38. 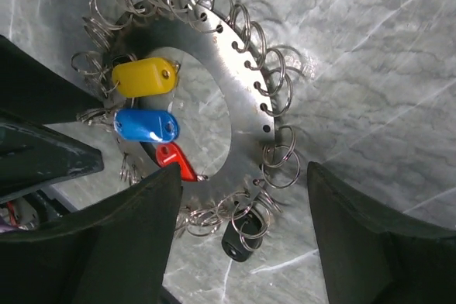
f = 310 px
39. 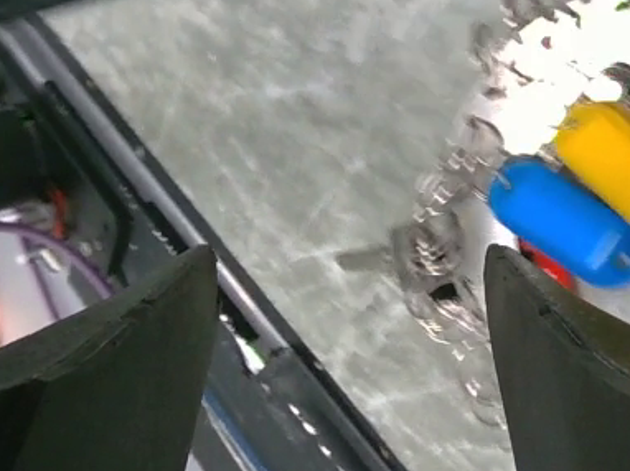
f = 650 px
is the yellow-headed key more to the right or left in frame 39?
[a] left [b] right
[b]

